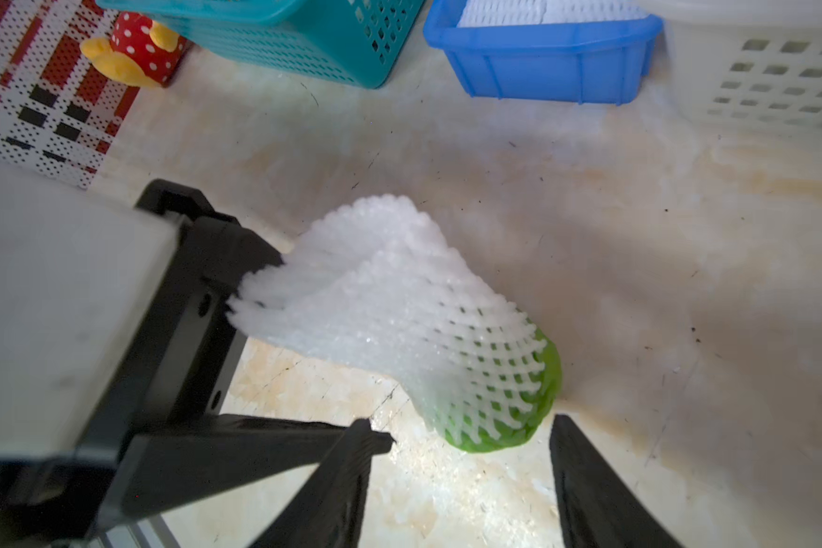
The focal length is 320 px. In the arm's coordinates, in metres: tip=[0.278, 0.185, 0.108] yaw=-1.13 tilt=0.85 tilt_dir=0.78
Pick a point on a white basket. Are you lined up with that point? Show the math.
White basket: pixel (769, 72)
Spot straight below the gripper: (488, 424)
Gap right in the picture ≈ 0.122 m
Gap up in the picture ≈ 0.130 m
Picture right, in the arm's axes = (cos(yaw), sin(yaw)) = (cos(-1.13), sin(-1.13)) = (0.427, -0.904)
Picture up, in the arm's axes = (-sin(yaw), cos(yaw)) = (0.904, 0.427)
Move = gap right · picture right + gap up · picture up = 0.122 · (0.427, -0.904) + 0.130 · (0.904, 0.427) = (0.170, -0.055) m
Goal = tip + move = (0.278, 0.185) + (0.170, -0.055) = (0.448, 0.130) m
Length of the move = √(0.170² + (-0.055)²) = 0.179 m
Lined up (within 0.02 m)? 0.179 ≥ 0.02, so no
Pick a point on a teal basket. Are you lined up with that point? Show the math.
Teal basket: pixel (333, 31)
Spot straight below the gripper: (488, 424)
Gap right in the picture ≈ -0.100 m
Gap up in the picture ≈ 0.228 m
Picture right, in the arm's axes = (cos(yaw), sin(yaw)) = (cos(-1.13), sin(-1.13)) = (0.427, -0.904)
Picture up, in the arm's axes = (-sin(yaw), cos(yaw)) = (0.904, 0.427)
Move = gap right · picture right + gap up · picture up = -0.100 · (0.427, -0.904) + 0.228 · (0.904, 0.427) = (0.163, 0.188) m
Goal = tip + move = (0.278, 0.185) + (0.163, 0.188) = (0.441, 0.373) m
Length of the move = √(0.163² + 0.188²) = 0.249 m
Lined up (within 0.02 m)? 0.249 ≥ 0.02, so no
